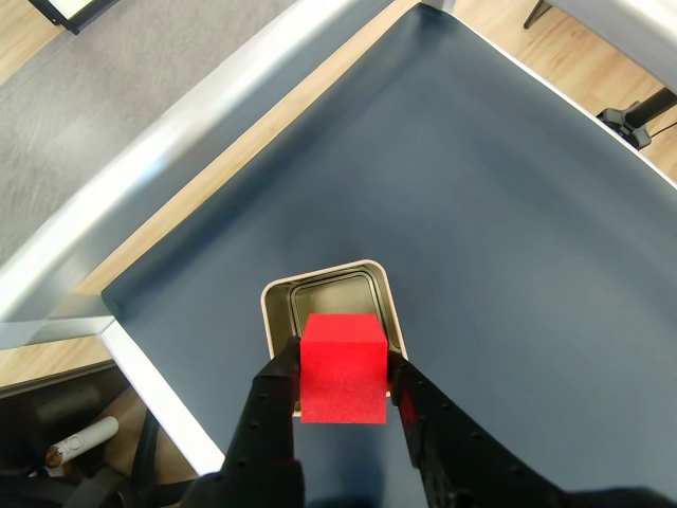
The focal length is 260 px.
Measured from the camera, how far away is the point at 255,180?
20.9cm

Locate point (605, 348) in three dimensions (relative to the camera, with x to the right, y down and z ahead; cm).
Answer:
(21.5, 7.4, 20.1)

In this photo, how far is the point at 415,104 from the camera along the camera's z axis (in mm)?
205

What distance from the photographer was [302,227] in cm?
20.8

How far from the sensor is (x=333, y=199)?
0.679 feet

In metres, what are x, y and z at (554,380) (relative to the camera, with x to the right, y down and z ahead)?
(0.175, 0.099, 0.202)

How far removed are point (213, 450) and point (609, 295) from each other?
0.340 meters

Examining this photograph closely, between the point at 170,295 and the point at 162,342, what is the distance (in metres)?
0.039

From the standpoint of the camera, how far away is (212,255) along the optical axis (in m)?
0.211

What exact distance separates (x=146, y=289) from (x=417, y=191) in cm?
23.3

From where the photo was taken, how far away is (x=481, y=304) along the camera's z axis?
20.3 centimetres

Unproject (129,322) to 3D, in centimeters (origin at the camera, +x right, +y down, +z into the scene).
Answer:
(-16.6, 5.6, 21.4)

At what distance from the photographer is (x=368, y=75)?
20.7 centimetres

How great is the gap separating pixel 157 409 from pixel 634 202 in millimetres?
415

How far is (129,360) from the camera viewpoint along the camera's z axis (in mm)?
215

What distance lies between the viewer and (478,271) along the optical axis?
0.666ft

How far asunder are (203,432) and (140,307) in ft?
0.378

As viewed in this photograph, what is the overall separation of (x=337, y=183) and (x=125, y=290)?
0.639 ft
